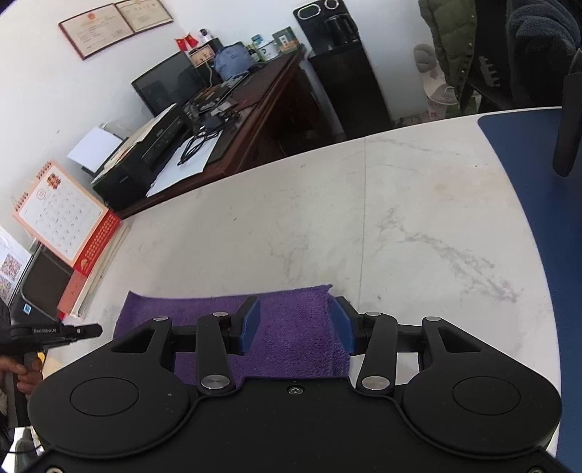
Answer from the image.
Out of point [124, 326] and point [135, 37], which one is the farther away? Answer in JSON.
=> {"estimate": "point [135, 37]"}
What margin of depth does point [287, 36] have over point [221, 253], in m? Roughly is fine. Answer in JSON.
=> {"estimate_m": 0.91}
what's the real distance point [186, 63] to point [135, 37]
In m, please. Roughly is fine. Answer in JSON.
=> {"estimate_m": 0.39}
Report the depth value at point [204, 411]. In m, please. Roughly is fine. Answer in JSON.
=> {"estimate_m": 0.04}
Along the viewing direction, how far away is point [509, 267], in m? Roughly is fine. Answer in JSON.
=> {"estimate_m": 0.16}
